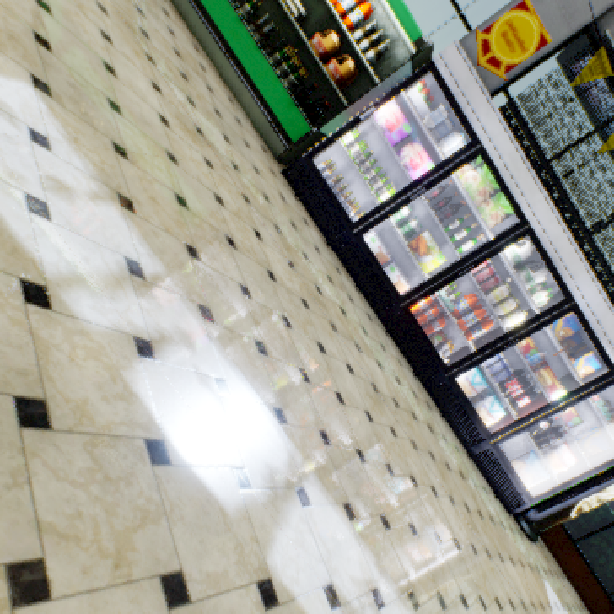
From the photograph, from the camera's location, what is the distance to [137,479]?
1.64m

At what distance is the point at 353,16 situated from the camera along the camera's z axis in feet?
20.6

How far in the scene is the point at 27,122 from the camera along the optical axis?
232cm

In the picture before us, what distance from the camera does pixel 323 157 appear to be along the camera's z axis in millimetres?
6825

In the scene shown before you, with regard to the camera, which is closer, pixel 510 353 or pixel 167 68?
pixel 167 68

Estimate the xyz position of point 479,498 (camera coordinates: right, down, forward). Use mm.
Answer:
(1901, 2102, 5655)

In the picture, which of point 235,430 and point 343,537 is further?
point 343,537

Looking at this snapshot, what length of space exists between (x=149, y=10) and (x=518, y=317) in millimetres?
4920

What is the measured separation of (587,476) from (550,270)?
103 inches

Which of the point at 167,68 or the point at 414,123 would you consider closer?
the point at 167,68

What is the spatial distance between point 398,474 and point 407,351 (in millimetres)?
2816

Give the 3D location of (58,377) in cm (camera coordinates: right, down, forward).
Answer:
(-72, 21, 163)

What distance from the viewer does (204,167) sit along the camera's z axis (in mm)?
3987

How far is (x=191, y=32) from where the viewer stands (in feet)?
21.0

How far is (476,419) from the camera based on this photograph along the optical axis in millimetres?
6416

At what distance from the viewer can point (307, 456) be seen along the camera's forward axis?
2708 mm

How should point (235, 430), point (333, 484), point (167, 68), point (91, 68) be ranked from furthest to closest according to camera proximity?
point (167, 68) > point (91, 68) > point (333, 484) > point (235, 430)

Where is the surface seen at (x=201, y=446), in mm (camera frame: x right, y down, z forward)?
(-386, 524, 2012)

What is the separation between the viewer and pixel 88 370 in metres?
1.75

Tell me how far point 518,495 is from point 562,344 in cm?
201

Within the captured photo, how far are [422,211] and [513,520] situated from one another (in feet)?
13.6

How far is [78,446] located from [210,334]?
109cm

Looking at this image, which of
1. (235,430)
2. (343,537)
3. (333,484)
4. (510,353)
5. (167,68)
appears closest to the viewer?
(235,430)
